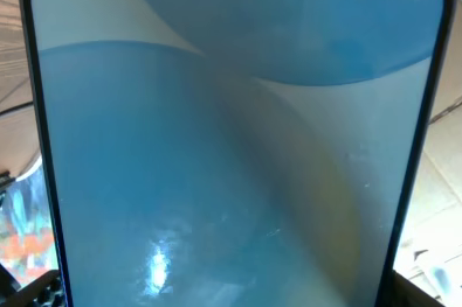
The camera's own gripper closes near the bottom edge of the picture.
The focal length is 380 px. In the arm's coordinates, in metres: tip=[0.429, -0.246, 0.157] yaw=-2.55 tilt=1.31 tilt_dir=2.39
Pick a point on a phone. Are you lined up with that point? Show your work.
Phone: at (235, 63)
Spot straight below the gripper: (207, 292)
Gap right in the image ≈ 0.039 m
Gap up in the image ≈ 0.017 m
Image right, in the arm's axes = (cos(yaw), sin(yaw)) = (cos(-2.55), sin(-2.55)) = (-0.830, -0.558)
Image up, in the arm's axes = (-sin(yaw), cos(yaw)) = (0.558, -0.830)
Move = gap right * image right + gap up * image up = 0.039 * (-0.830, -0.558) + 0.017 * (0.558, -0.830) = (-0.023, -0.036) m
New position = tip + move = (0.429, -0.246) + (-0.023, -0.036) = (0.406, -0.282) m
Distance to move = sqrt((-0.023)^2 + (-0.036)^2) = 0.043 m
Lined up (within 0.02 m)? 0.043 >= 0.02, so no
